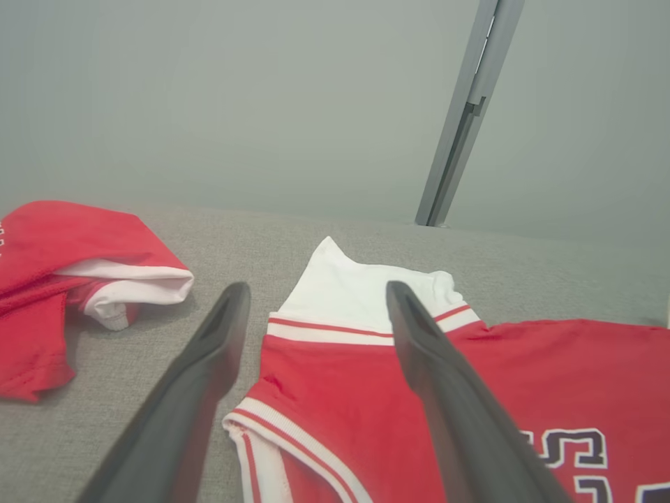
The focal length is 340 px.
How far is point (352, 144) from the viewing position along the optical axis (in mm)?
676

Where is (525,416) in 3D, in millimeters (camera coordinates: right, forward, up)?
(115, 212, -100)

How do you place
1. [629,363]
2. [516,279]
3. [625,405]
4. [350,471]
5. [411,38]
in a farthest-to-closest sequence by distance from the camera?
[411,38] > [516,279] > [629,363] > [625,405] > [350,471]

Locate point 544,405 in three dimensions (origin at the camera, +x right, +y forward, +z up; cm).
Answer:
(13.1, 22.1, -9.7)

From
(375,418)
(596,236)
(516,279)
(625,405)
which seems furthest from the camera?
(596,236)

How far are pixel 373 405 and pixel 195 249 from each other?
21.2cm

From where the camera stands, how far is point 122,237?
0.243 m

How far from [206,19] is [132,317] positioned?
1.754 feet

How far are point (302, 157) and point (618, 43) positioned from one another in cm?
60.6

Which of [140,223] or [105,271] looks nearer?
[105,271]

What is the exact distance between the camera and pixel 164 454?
0.057 metres

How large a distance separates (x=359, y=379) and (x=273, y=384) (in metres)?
0.052

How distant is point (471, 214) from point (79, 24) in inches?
32.47

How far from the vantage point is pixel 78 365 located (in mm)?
199

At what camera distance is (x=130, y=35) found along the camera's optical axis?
543 mm

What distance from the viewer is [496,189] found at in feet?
2.482

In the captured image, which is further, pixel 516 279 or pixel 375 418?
pixel 516 279

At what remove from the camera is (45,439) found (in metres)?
0.164

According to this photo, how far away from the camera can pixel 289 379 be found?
206 mm

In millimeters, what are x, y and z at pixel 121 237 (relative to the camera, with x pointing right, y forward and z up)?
(-153, 242, 9)

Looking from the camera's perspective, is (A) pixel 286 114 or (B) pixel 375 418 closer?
(B) pixel 375 418

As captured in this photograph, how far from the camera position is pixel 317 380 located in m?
0.210

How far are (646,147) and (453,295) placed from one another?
731 mm
